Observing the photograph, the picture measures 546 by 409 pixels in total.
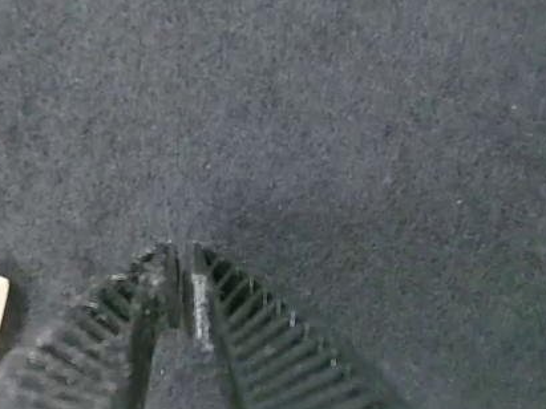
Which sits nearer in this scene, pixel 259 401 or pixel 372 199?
pixel 259 401

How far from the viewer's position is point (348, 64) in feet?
0.45

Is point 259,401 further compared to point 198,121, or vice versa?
point 198,121

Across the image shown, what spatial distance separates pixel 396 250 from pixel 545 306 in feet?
0.13

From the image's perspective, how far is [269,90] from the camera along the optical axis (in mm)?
136

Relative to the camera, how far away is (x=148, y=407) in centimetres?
14.1

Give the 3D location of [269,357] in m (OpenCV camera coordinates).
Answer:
(-0.001, 0.024, 0.095)

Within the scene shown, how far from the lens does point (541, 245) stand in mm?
149

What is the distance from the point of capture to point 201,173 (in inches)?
5.36

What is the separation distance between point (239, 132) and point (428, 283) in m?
0.06

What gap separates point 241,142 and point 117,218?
33mm

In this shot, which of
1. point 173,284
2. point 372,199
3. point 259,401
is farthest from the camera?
point 372,199

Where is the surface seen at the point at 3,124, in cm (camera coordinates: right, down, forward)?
(-6.0, -1.8, 12.9)

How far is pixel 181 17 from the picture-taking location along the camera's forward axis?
5.16 inches

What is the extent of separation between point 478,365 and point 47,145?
11.4 centimetres

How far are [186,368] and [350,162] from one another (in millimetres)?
61

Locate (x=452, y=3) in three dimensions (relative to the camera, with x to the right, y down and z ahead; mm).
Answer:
(40, -46, 139)

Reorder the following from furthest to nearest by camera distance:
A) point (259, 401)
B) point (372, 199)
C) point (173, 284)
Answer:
point (372, 199)
point (173, 284)
point (259, 401)

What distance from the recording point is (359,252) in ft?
0.47

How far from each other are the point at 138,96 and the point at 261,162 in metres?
0.03

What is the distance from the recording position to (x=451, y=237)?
146 mm

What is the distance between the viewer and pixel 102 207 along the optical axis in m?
0.13

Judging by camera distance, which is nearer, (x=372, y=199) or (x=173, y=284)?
(x=173, y=284)
